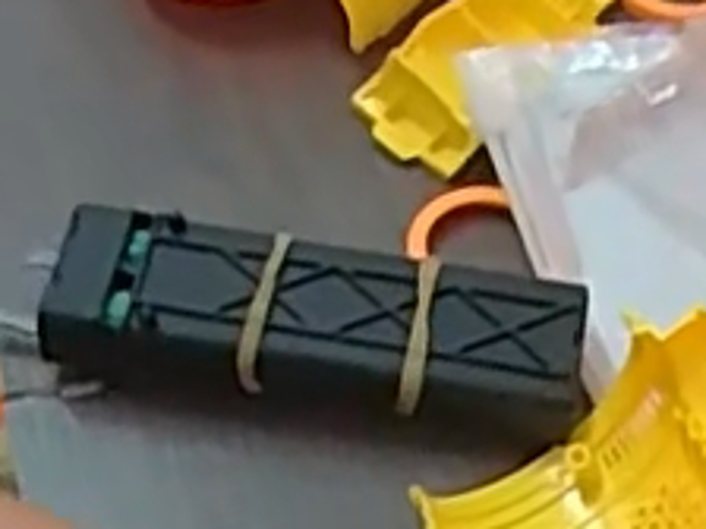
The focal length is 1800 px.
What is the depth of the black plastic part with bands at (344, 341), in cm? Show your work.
Opposite edges: (41, 290), (583, 366)
Physical span ≈ 11.3 cm
Apparent span = √((583 - 41)² + (366 - 290)²) = 547 px
Depth = focal length · physical span / apparent span = 1800 · 11.3 / 547 = 37.2 cm
